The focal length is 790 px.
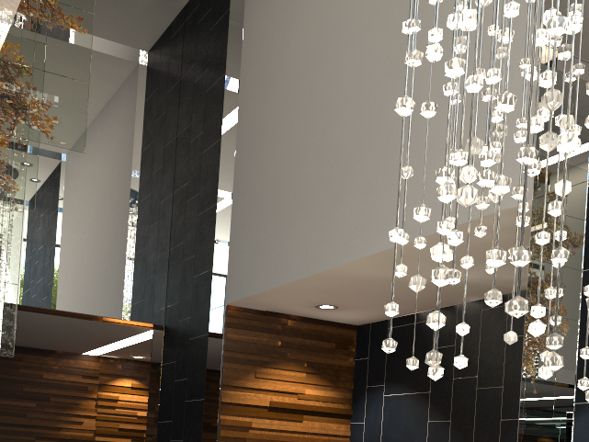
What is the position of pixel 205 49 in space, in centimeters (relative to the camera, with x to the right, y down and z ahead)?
(-83, -150, 791)

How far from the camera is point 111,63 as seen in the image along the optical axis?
8032mm

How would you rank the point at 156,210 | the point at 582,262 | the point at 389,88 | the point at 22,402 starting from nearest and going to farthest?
the point at 582,262
the point at 389,88
the point at 156,210
the point at 22,402

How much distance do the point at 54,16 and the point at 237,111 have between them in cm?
160

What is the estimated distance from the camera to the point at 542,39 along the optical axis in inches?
67.7

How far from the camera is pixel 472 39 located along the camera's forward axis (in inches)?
178

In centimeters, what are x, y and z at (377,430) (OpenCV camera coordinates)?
(71, 171, 653)

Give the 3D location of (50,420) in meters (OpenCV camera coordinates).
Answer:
(-3.10, 2.43, 9.66)

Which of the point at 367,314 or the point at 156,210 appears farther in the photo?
the point at 156,210

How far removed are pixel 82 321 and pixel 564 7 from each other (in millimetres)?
5209

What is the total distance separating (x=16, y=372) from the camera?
959cm

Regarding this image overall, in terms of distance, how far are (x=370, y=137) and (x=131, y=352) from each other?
5538 mm

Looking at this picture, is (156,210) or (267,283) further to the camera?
(156,210)

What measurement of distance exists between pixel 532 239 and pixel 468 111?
90cm

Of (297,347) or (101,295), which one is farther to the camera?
(101,295)

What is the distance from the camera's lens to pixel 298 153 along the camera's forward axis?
594 centimetres

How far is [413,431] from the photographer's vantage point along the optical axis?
613 centimetres

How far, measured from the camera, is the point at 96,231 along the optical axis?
297 inches

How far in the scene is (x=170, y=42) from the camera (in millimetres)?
8408

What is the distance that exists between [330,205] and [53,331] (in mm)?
4262

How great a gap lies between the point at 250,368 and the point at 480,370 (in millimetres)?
1870

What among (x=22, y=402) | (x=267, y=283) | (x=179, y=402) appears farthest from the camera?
(x=22, y=402)

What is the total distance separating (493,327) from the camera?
5.68m
